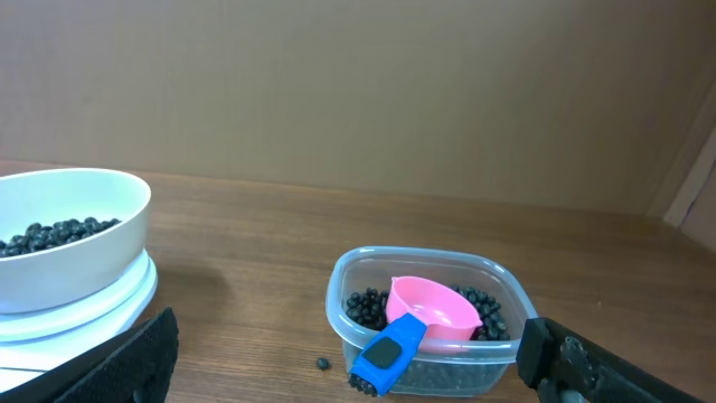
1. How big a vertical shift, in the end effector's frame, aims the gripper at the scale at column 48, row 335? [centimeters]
13.7cm down.
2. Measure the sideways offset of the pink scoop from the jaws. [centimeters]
5.9cm to the right.
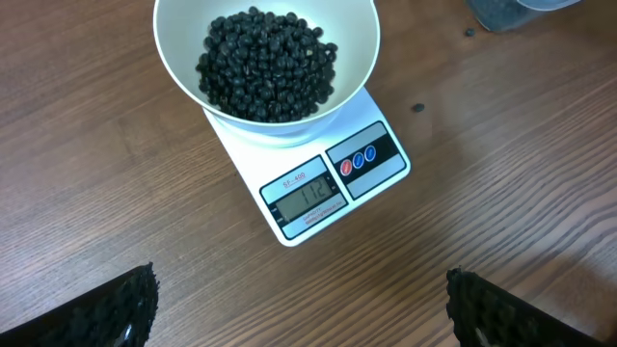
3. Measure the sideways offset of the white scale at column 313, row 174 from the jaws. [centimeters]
0.4cm to the right.
